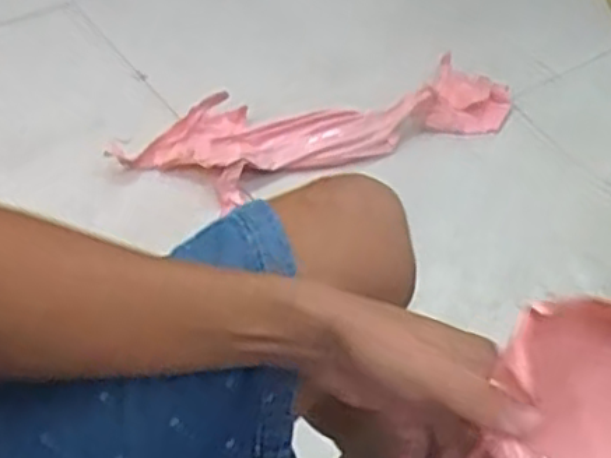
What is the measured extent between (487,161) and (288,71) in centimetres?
77.3

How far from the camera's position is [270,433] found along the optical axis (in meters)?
0.477

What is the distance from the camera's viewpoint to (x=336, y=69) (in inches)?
76.82

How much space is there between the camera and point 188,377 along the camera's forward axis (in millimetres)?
449

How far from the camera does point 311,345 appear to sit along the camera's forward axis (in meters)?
0.408

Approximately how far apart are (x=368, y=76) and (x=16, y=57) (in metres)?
0.788

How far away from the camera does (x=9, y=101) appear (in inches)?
57.82

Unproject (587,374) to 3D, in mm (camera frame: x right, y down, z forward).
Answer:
(136, 70, 399)

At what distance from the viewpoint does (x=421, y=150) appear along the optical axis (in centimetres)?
134.6

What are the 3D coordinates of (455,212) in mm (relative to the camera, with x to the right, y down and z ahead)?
(229, -25, 1277)

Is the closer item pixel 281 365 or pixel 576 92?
pixel 281 365

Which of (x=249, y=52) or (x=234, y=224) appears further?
(x=249, y=52)

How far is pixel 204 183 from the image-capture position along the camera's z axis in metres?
1.225

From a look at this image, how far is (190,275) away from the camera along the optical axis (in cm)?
41.6

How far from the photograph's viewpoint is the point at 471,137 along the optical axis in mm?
1363

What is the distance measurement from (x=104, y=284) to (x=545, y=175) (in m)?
1.022

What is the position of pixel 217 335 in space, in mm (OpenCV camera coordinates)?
(-44, 53, 414)

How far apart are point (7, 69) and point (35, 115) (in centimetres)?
10.5

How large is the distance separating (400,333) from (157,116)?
105.7cm

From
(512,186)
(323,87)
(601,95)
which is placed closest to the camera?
(512,186)

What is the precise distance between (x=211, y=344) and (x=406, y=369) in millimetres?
98

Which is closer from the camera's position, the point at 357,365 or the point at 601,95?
the point at 357,365

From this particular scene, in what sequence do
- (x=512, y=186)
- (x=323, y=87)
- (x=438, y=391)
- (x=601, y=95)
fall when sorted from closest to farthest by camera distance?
(x=438, y=391) → (x=512, y=186) → (x=601, y=95) → (x=323, y=87)
